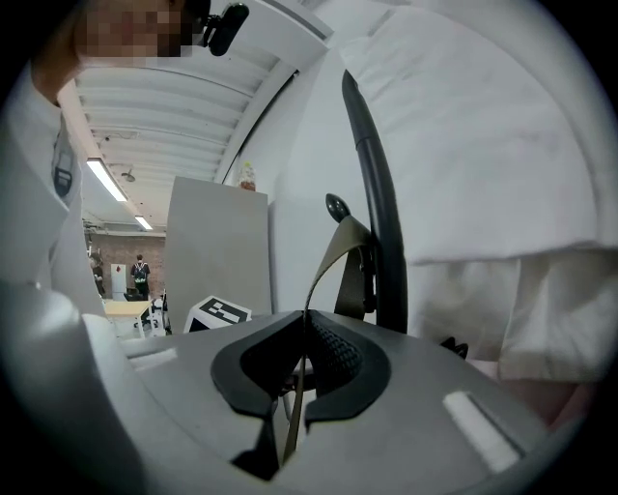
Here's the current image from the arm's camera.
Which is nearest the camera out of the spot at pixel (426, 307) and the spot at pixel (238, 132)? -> The spot at pixel (426, 307).
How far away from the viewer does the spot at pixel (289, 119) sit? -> 649 mm.
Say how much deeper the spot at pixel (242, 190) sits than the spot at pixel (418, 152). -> 353 mm.
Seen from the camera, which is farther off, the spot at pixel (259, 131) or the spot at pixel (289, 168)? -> The spot at pixel (259, 131).
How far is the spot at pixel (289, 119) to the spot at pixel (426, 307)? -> 971 mm.
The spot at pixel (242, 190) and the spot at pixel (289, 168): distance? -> 229 mm.
